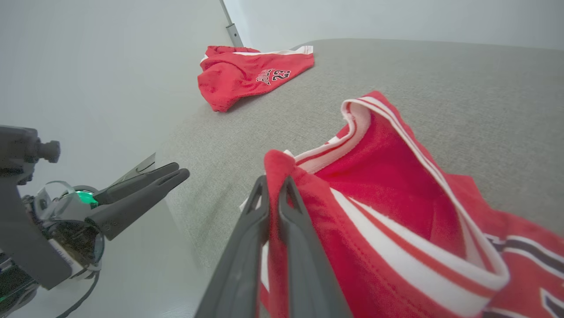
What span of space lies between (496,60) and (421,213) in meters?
0.240

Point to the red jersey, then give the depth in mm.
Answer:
(396,198), 140 mm

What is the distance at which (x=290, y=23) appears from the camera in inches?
29.60

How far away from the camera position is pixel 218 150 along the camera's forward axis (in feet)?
0.996

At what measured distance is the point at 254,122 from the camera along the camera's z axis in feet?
1.017

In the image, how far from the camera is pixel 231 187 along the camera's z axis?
24.7 centimetres

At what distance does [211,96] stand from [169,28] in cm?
62.5

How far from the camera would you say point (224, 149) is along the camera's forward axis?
0.298 metres

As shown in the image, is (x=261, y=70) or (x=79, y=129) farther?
(x=79, y=129)

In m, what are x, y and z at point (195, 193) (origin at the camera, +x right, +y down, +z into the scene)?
(-0.109, 0.045, 0.280)

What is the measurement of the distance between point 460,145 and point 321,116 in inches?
5.45

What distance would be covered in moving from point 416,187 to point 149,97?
90.9 centimetres

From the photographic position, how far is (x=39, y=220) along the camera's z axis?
5.43 inches

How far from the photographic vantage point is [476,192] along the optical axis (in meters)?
0.137

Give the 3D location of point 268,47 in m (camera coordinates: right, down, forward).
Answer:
(-0.050, -0.469, 0.908)

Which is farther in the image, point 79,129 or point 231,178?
point 79,129

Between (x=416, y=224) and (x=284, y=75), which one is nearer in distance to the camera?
(x=416, y=224)

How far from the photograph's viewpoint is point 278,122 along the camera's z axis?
11.39 inches
